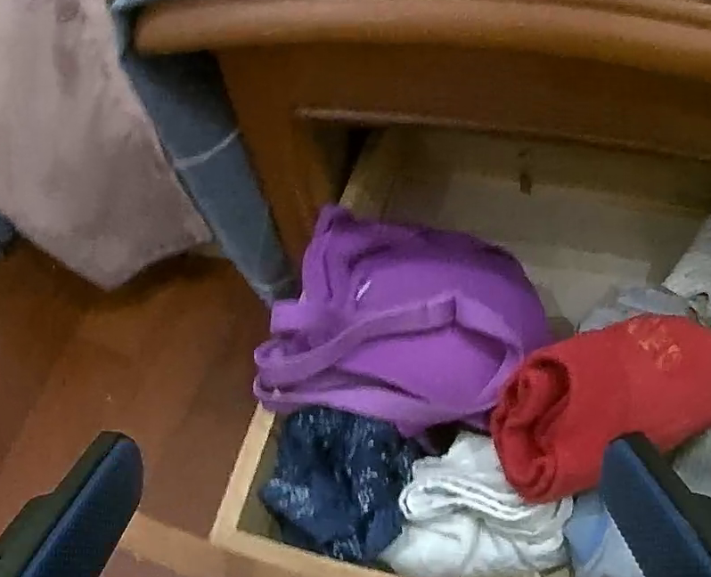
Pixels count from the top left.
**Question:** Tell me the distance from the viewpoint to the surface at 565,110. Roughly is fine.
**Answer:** It's roughly 21 centimetres from the lens.

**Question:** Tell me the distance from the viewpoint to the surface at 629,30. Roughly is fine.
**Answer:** It's roughly 14 centimetres from the lens.

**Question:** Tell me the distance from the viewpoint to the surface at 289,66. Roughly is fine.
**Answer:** It's roughly 23 centimetres from the lens.

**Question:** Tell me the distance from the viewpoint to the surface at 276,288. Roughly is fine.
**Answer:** It's roughly 38 centimetres from the lens.

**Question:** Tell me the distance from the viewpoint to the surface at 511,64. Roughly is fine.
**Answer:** It's roughly 20 centimetres from the lens.

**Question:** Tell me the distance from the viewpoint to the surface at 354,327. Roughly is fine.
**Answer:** It's roughly 21 centimetres from the lens.

